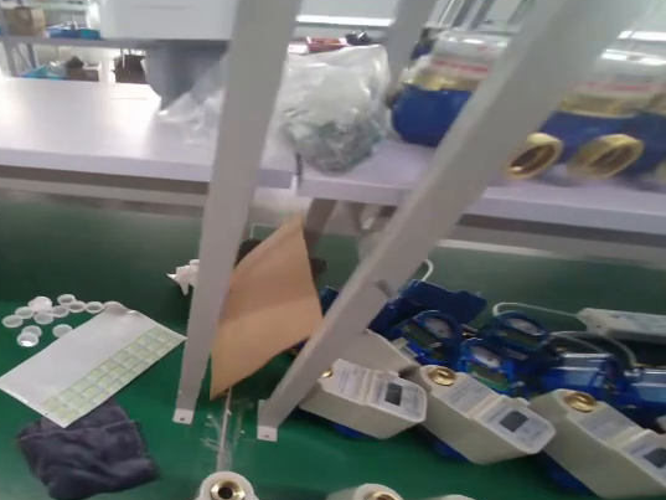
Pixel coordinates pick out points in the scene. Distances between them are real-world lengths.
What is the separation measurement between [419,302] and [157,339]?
1.708 feet

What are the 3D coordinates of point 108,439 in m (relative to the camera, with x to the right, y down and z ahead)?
(-0.283, 0.338, 0.416)

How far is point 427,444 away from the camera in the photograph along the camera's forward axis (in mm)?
613

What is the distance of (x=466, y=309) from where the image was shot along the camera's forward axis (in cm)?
89.0

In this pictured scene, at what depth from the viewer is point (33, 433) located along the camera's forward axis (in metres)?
0.37

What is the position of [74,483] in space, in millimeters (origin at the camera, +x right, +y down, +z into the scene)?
(-296, 379, 341)

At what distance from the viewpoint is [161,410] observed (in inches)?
20.19

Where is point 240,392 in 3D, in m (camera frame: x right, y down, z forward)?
(-0.128, 0.296, 0.588)

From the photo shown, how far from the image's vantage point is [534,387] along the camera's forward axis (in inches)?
28.53

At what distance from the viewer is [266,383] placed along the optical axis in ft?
2.00

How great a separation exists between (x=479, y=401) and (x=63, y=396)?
0.60 metres

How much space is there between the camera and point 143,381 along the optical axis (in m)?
0.55

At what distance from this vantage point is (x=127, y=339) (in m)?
0.61

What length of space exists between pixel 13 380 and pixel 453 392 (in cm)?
66.7

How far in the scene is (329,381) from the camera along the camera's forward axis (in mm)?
544
